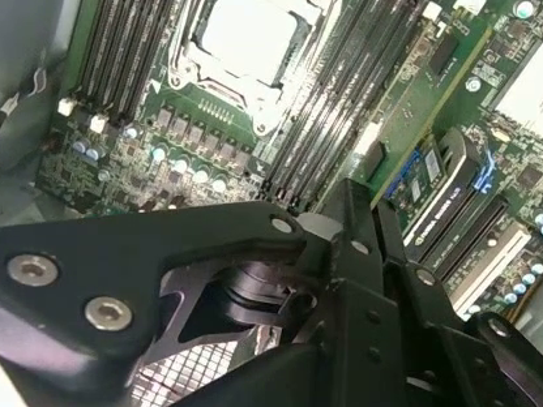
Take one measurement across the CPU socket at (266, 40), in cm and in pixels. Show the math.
Actual size: about 7.7 cm
Endpoints: (181, 14), (317, 56)
Size in pixels = sqrt((317 - 181)^2 + (56 - 14)^2) = 142 px
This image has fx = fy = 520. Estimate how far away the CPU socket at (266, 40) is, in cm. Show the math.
Distance = focal length * actual size / size in pixels = 520 * 7.7 / 142 = 28.2 cm
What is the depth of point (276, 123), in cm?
30.6
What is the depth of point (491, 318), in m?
0.123
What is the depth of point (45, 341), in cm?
6.5
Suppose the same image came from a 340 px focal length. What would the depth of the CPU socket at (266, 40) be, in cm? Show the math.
Distance = focal length * actual size / size in pixels = 340 * 7.7 / 142 = 18.4 cm
